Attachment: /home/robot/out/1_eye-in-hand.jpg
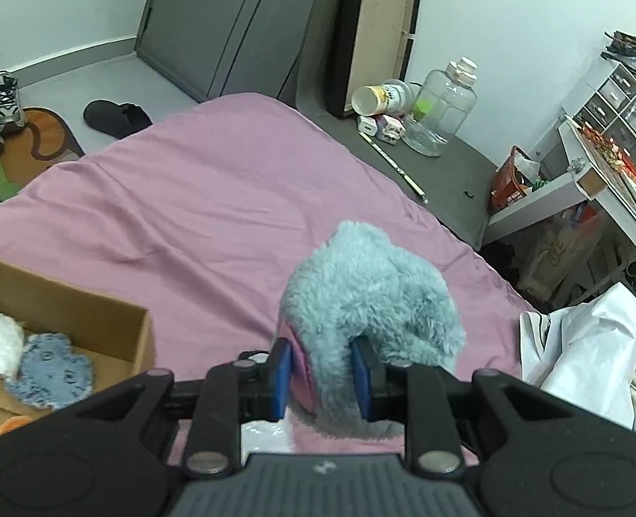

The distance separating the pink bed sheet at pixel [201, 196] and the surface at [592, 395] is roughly 0.521 m.
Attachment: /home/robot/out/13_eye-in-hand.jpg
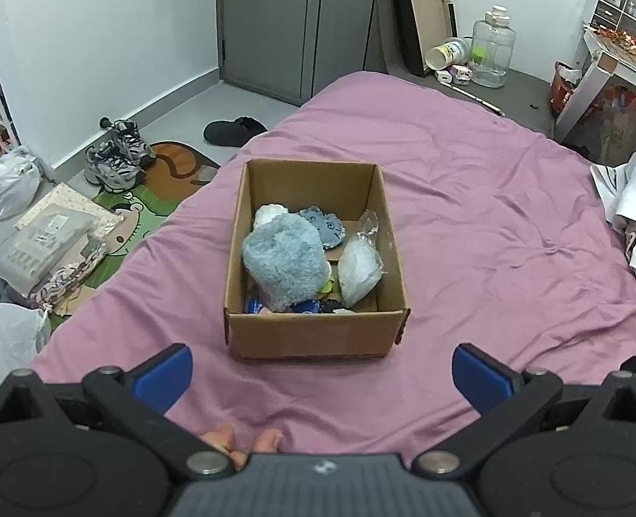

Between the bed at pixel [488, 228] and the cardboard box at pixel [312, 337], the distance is 0.315 m.
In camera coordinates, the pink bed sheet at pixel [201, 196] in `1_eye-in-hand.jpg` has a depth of 0.421 m.
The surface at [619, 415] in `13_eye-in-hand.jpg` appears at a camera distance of 0.072 m.
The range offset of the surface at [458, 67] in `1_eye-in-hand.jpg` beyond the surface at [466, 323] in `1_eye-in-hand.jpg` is 0.220 m.
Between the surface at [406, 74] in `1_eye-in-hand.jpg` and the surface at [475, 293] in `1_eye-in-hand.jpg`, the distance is 0.704 m.
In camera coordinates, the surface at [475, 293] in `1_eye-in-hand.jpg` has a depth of 0.515 m.
